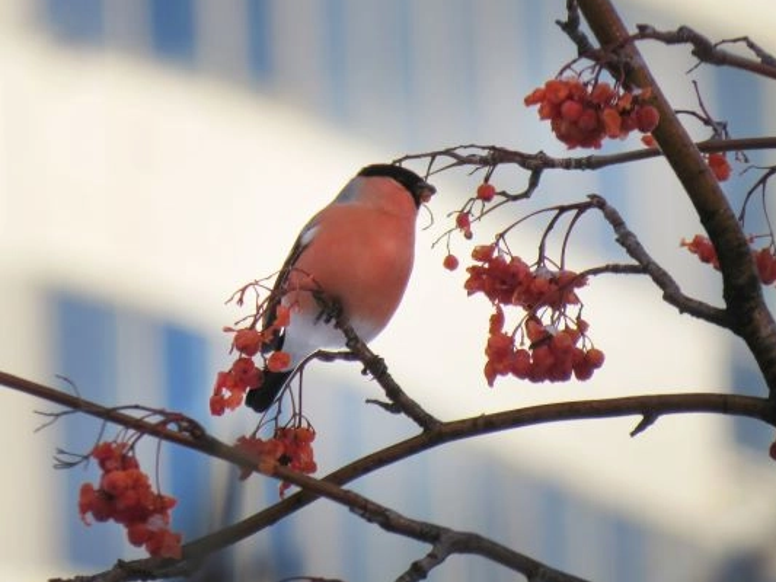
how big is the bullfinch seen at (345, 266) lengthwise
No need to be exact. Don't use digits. one hundred seventy-nine millimetres
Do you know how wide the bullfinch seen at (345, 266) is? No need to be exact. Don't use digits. seventy-five millimetres
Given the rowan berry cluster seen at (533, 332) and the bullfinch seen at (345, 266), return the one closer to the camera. the rowan berry cluster
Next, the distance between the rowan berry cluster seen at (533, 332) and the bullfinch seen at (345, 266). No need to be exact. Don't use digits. three hundred sixty-one millimetres
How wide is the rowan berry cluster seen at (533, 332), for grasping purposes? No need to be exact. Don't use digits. seventy-eight millimetres
